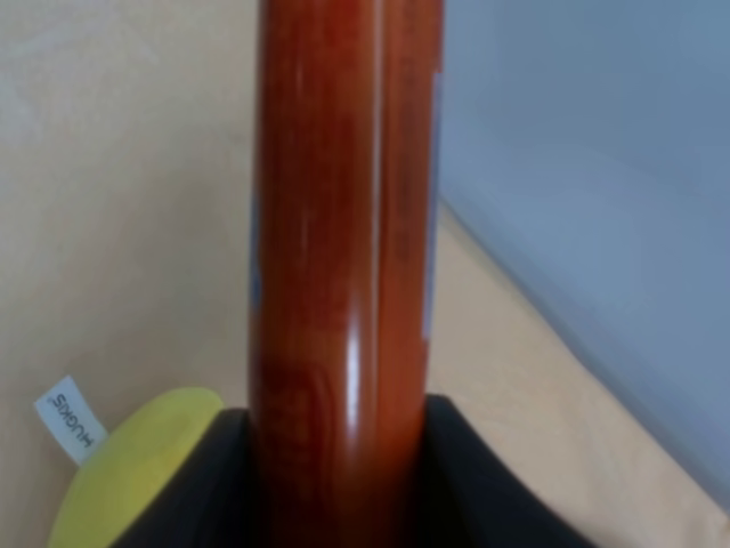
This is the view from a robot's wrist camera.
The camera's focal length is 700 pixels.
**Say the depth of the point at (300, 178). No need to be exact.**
The camera is 9 cm from the point at (300, 178).

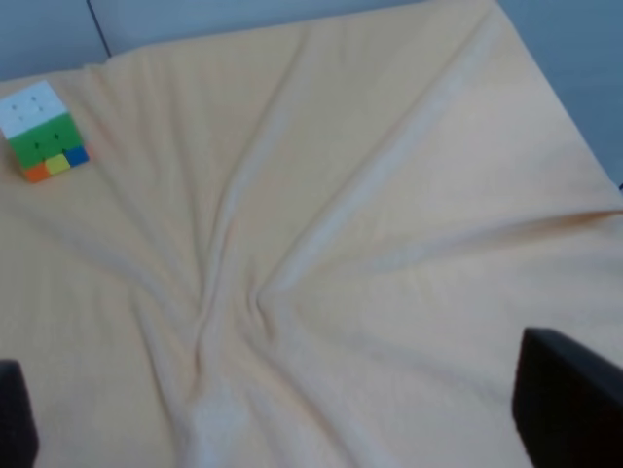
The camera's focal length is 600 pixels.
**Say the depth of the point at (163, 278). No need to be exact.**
The camera is 46 cm from the point at (163, 278).

